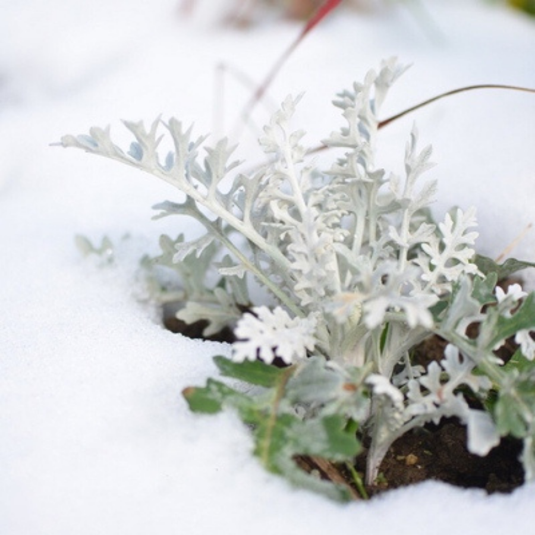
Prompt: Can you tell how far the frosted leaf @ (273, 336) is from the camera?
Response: Around 25.4 inches

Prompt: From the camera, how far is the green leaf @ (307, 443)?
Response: Around 24.2 inches

